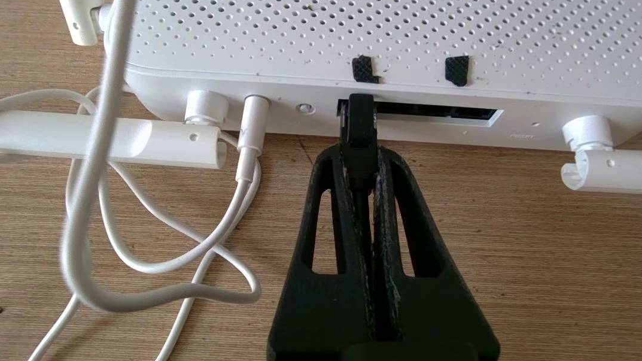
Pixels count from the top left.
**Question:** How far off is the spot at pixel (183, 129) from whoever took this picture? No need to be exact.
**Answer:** It's roughly 5 in from the lens.

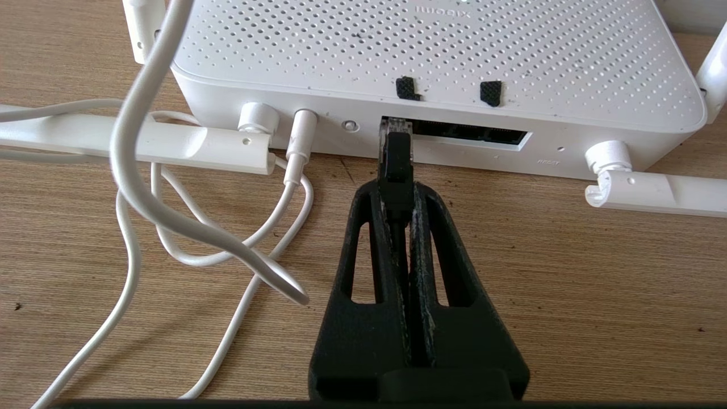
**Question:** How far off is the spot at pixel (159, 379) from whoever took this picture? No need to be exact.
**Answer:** It's roughly 5 in from the lens.

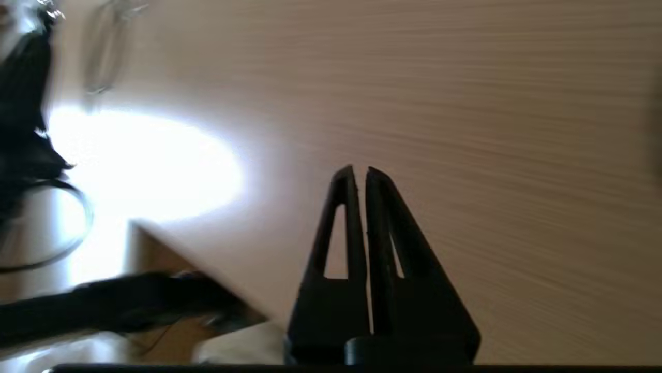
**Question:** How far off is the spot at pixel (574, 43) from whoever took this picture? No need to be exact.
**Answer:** It's roughly 7 in from the lens.

